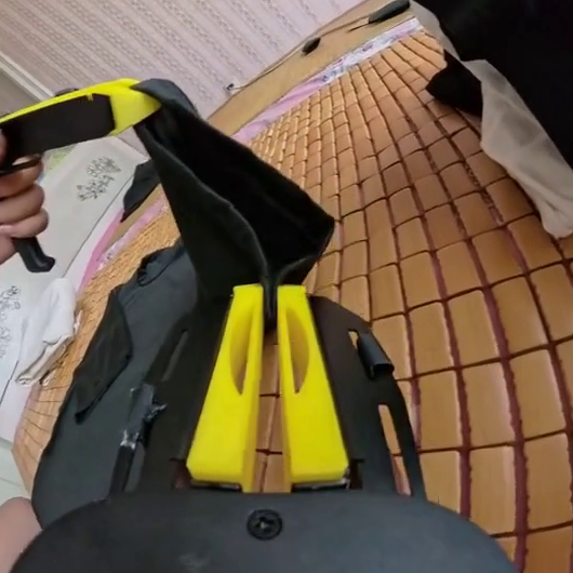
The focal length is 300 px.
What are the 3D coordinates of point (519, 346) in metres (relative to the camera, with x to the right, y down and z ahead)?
(0.112, 0.028, 0.120)

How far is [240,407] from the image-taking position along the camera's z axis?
0.07 m

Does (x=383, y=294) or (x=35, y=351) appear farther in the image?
(x=35, y=351)

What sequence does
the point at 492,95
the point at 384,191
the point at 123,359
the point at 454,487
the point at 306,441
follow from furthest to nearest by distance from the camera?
the point at 123,359, the point at 384,191, the point at 492,95, the point at 454,487, the point at 306,441

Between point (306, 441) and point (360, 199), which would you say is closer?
point (306, 441)

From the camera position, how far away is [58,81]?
4.319ft

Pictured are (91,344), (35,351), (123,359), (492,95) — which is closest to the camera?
(492,95)

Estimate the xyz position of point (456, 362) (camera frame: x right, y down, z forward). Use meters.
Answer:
(0.087, 0.038, 0.138)

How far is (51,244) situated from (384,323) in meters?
1.65

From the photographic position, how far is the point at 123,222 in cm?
140.2

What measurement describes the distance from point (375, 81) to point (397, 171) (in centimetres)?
25.8

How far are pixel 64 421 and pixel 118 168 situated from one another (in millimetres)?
1695

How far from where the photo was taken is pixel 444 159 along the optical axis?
21.8 centimetres

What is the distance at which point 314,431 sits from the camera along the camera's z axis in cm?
6.6

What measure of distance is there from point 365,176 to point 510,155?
0.15m

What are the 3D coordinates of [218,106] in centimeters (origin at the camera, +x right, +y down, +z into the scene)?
(-38.0, -105.4, 156.1)

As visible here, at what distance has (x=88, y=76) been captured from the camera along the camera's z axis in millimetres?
1328

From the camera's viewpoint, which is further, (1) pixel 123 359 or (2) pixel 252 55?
(2) pixel 252 55

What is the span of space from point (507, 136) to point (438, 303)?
0.351 ft

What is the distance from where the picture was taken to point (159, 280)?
1.645ft

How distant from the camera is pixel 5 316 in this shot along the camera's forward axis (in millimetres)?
986

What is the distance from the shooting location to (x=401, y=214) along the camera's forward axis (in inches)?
8.70

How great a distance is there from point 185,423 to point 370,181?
0.866ft
